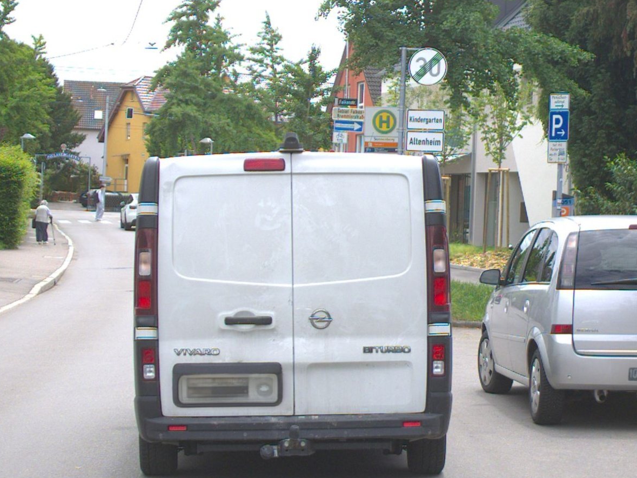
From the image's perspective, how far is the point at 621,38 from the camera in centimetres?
3424

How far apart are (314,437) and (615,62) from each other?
2601cm

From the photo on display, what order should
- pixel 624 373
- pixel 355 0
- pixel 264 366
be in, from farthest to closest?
pixel 355 0 > pixel 624 373 > pixel 264 366

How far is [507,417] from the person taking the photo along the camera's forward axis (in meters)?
14.9

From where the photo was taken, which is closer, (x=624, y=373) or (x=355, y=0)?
(x=624, y=373)

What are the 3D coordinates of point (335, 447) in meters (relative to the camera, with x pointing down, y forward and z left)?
(1.12, 10.00, -0.09)

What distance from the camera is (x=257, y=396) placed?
10096 mm

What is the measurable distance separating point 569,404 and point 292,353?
4.34m

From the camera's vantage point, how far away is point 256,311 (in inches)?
398

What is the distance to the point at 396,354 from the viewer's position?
10119 millimetres

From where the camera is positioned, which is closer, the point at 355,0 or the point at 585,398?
the point at 585,398

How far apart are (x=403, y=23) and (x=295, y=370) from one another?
1949cm

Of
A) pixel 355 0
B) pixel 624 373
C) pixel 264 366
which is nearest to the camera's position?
pixel 264 366

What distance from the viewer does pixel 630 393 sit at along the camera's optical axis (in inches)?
536

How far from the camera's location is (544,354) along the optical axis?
14316mm

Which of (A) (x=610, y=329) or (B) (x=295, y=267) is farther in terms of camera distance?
(A) (x=610, y=329)

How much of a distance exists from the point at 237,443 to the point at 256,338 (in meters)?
0.58

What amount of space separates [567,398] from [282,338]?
4.29 meters

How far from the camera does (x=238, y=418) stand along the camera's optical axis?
33.1 feet

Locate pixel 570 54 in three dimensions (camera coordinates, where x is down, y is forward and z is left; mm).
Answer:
(-2924, 29461, -4023)

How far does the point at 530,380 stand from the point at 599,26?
2056cm

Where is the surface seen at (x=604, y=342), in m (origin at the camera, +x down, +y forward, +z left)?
(0.76, 13.62, -2.11)

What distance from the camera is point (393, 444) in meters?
10.1
